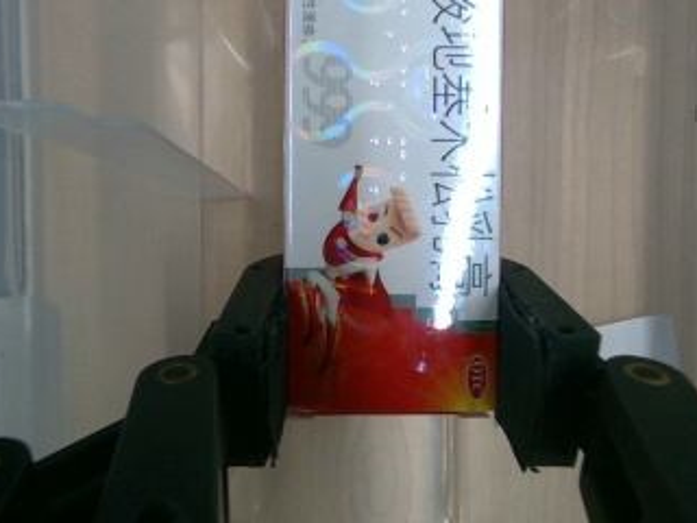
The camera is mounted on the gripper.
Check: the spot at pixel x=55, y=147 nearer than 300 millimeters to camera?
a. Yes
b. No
a
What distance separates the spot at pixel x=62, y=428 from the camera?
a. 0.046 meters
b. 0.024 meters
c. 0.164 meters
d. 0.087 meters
c
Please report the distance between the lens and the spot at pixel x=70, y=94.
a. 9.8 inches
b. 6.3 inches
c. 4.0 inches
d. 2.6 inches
b
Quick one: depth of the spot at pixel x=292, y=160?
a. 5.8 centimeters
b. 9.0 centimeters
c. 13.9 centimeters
b
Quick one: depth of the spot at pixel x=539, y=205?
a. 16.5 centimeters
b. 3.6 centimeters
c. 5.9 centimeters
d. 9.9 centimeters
a
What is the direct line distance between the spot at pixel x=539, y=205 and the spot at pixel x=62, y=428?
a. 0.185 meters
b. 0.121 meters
a
